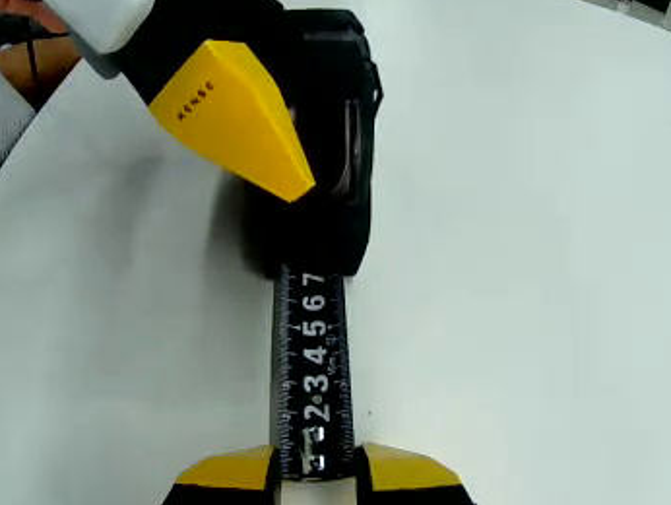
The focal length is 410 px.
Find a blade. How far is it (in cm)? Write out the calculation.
Position in the image: (311, 368)
Opposite edges: (278, 375), (350, 375)
Size in the image = 350 − 278 = 72 px
Real size ≈ 2.2 cm
Depth = focal length × real size ÷ size in the image = 410 × 2.2 ÷ 72 = 12.5 cm
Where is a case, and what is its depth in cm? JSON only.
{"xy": [322, 136], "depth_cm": 12.2}
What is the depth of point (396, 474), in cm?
8.7
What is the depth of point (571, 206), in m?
0.180
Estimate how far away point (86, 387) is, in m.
0.140
